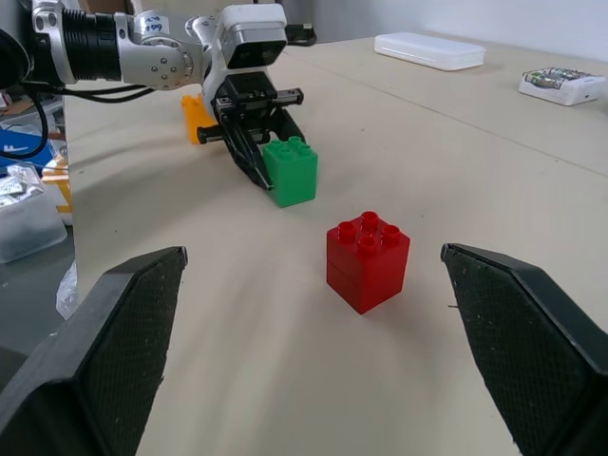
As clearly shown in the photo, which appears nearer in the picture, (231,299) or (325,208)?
(231,299)

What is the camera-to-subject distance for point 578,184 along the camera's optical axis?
0.945 feet

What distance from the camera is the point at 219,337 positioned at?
0.623 feet

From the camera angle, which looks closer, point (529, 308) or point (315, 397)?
point (529, 308)

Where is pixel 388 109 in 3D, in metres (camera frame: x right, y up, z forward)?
(0.110, 0.141, 0.453)

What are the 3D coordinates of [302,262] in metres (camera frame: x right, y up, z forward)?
(0.003, -0.022, 0.233)

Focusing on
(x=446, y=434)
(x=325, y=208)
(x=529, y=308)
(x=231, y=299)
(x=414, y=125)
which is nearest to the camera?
(x=529, y=308)

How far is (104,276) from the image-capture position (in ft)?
0.248

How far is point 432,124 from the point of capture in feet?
1.338

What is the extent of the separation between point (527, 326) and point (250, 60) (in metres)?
0.280

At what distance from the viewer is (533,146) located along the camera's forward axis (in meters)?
0.350

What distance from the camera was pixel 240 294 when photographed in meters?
0.213

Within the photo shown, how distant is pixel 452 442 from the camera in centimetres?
13.9

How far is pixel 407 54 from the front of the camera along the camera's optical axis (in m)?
0.654

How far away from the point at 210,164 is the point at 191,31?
0.384ft

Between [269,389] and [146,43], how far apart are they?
0.296 m

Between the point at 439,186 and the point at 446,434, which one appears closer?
the point at 446,434

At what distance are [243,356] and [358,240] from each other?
80 mm

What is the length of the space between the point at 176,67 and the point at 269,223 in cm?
17.8

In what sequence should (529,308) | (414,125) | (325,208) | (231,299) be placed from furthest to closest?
(414,125)
(325,208)
(231,299)
(529,308)

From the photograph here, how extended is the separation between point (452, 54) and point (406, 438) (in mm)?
603

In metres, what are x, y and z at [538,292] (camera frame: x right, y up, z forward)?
(0.045, -0.012, 0.069)

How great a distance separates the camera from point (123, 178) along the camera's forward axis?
1.083 ft
